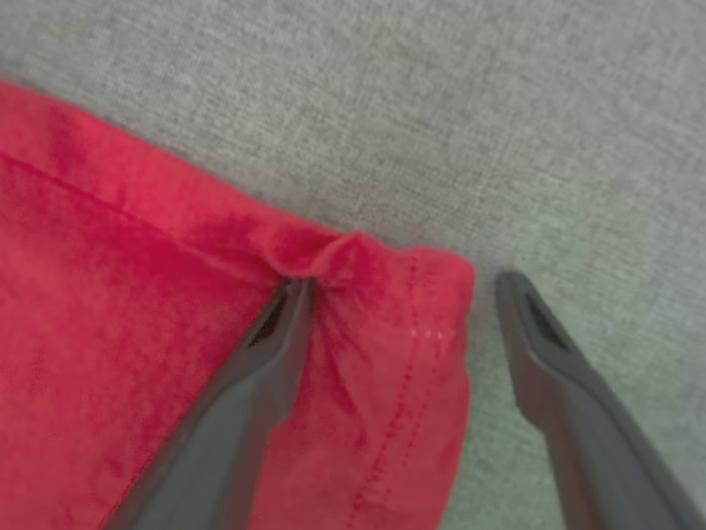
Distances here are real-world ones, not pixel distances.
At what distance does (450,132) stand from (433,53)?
0.016 m

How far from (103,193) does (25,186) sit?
0.043ft

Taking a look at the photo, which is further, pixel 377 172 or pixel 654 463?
pixel 377 172

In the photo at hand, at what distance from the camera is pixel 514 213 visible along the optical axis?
0.098 metres

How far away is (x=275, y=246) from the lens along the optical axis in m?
0.091

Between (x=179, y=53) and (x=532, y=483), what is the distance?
4.71 inches

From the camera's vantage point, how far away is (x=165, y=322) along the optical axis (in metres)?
0.093

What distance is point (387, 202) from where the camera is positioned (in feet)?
0.312

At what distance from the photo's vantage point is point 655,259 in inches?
4.07

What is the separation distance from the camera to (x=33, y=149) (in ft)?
0.280

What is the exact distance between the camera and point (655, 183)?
0.101 meters

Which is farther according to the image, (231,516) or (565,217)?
(565,217)

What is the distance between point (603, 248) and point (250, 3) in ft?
0.295

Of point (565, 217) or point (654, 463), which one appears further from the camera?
point (565, 217)

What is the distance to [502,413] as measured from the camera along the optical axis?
105 millimetres

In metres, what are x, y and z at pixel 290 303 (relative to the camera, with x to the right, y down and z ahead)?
(-0.012, 0.007, 0.091)

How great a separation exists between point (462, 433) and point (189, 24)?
0.098 metres

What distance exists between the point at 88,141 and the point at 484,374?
3.58 inches

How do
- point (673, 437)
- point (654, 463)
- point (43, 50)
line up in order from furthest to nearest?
point (673, 437) > point (43, 50) > point (654, 463)

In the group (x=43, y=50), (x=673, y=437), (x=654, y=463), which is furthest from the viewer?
(x=673, y=437)

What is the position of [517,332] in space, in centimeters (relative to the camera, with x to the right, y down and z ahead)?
(3.1, 1.3, 8.7)

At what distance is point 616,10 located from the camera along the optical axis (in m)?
0.096

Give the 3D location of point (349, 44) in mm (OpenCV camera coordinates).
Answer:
(-1, -43, 91)
